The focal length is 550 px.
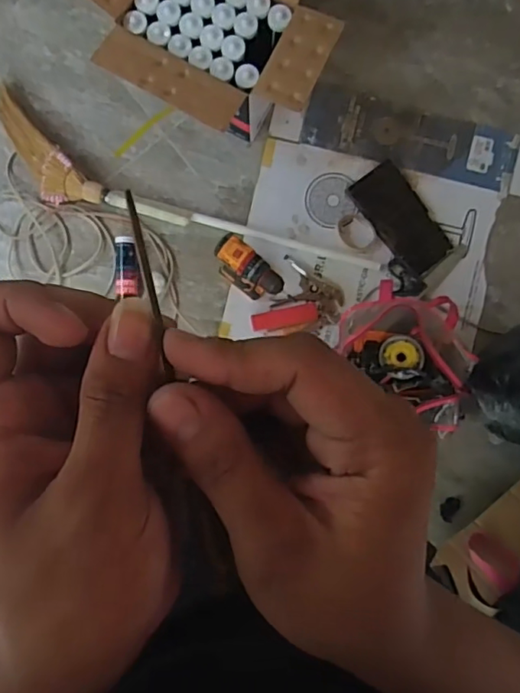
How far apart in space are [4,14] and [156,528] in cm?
151.5

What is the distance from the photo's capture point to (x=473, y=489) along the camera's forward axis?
4.221ft

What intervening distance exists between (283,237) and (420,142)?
1.320 feet

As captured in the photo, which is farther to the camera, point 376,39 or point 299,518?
point 376,39

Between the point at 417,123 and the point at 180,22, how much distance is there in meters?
0.590

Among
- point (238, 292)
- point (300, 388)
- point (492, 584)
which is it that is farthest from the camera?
point (238, 292)

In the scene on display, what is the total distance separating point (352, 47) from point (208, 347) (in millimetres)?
1336

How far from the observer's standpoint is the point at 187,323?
1.292 meters

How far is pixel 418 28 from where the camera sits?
4.356 ft

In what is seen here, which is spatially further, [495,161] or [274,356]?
[495,161]

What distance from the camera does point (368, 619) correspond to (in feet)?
0.579

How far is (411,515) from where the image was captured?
16.8 centimetres

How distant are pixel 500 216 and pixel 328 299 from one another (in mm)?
468

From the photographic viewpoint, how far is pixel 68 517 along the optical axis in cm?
15.5

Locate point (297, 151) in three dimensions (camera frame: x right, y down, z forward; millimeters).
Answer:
(88, -464, 1300)

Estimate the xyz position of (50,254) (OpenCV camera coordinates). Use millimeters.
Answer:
(-492, -216, 1282)

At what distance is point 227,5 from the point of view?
108.8 cm

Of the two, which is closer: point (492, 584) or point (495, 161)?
point (492, 584)

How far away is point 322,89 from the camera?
1.292 m

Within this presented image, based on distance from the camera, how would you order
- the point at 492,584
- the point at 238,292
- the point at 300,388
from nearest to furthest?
the point at 300,388 → the point at 492,584 → the point at 238,292

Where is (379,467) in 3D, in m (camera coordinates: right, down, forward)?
(0.036, 0.036, 0.164)

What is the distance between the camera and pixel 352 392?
16.2cm

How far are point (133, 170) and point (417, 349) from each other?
767 millimetres
